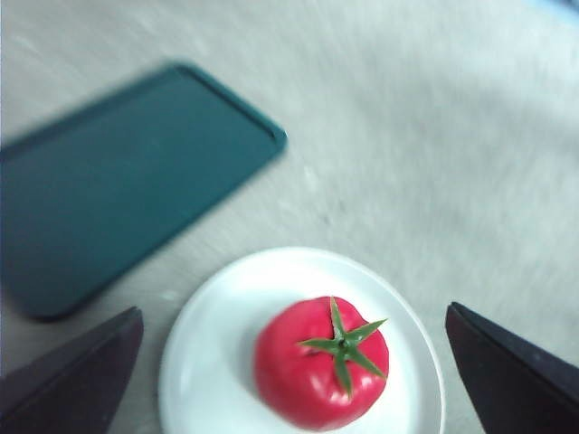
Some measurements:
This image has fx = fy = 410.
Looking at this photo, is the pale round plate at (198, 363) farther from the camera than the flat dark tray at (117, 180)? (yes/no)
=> no
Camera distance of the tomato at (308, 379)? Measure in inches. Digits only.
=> 8.9
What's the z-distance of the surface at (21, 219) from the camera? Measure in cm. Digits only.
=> 31.1
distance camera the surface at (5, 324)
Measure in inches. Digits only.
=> 10.7
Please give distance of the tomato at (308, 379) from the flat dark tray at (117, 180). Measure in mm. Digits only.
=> 234
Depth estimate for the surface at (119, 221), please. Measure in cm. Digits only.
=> 32.5
